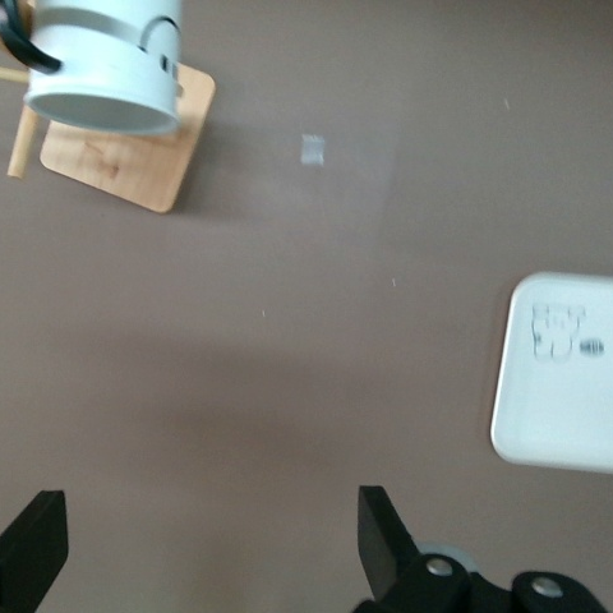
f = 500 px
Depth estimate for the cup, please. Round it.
Approx. 27 centimeters

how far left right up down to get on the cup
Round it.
Left 7 centimeters, up 19 centimeters

